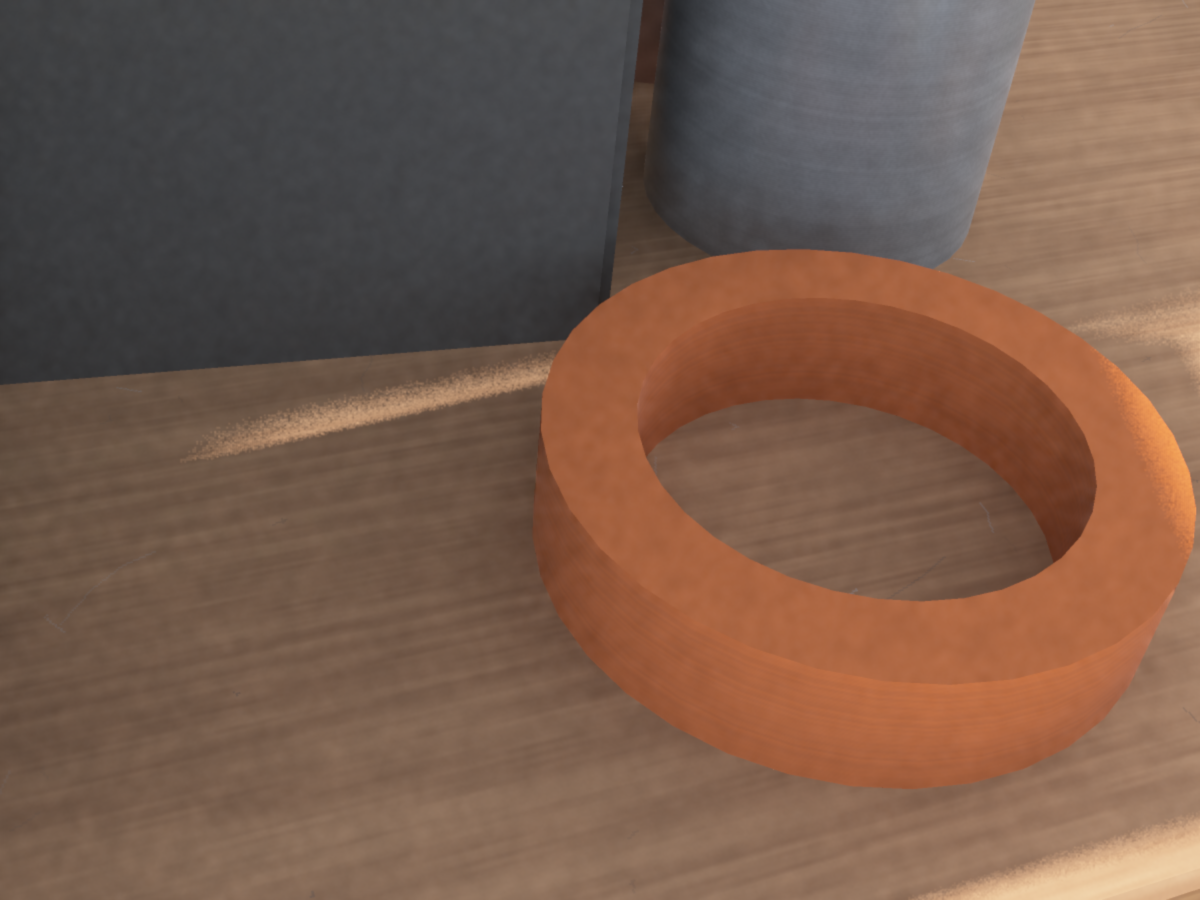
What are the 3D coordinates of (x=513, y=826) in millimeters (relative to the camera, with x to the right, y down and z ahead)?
(-12, 54, 218)

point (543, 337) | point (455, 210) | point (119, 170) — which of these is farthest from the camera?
point (543, 337)

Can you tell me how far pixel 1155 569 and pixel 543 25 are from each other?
0.133 meters

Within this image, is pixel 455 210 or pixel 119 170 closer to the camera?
pixel 119 170

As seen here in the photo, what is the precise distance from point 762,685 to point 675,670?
14 mm

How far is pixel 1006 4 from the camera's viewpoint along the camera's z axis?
0.296 meters

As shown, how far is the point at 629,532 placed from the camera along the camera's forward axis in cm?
23.1

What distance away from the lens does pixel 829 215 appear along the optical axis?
31.6 cm

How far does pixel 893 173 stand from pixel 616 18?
7.7 cm

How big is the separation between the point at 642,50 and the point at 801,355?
0.127 metres

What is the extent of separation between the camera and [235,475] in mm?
268

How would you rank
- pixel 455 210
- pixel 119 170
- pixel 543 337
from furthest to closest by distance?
1. pixel 543 337
2. pixel 455 210
3. pixel 119 170

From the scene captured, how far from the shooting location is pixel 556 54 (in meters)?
0.263

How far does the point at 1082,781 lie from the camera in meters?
0.233

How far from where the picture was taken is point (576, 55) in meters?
0.264

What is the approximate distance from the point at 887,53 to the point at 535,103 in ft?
0.236

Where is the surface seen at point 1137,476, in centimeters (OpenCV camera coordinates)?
(8.8, 0.4, 25.1)

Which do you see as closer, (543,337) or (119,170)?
(119,170)

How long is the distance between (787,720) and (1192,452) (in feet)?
0.395

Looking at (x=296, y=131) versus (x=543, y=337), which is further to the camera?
(x=543, y=337)

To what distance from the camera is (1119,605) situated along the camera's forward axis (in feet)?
0.749

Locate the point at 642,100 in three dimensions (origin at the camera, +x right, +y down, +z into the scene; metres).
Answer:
(0.011, -0.087, 0.382)

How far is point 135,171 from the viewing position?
25.9 centimetres
